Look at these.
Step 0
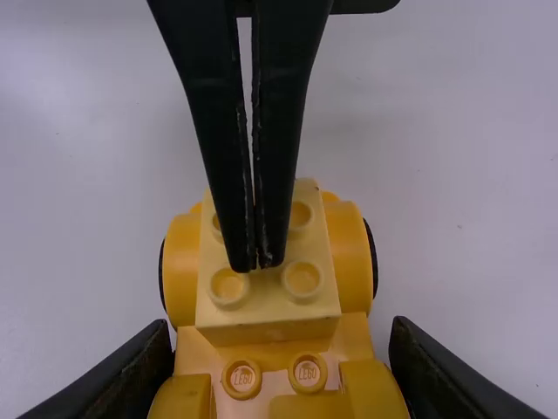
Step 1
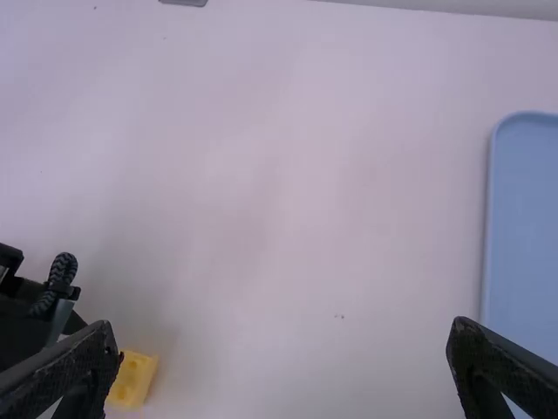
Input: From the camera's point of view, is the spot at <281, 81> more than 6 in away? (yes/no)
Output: Yes.
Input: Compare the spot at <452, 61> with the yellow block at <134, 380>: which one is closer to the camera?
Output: The yellow block at <134, 380>.
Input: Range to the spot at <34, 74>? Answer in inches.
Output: 15.2 in.
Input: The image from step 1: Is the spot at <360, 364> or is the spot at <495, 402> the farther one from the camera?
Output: The spot at <360, 364>.
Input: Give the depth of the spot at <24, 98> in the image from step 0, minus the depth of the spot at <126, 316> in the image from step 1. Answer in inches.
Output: -3.2 in.
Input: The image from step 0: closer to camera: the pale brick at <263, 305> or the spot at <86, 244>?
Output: The pale brick at <263, 305>.
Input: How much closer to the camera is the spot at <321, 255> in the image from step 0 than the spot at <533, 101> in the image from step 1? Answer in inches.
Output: 9.2 in.
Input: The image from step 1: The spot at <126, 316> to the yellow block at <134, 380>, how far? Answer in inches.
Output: 2.1 in.
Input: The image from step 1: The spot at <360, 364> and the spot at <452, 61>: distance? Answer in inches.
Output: 12.0 in.
